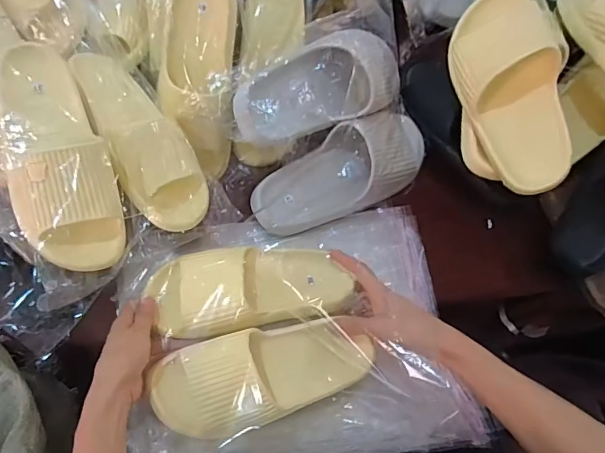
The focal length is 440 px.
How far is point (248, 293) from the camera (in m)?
0.489
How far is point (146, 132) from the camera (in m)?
0.488
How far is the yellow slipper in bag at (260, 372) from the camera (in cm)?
47.7
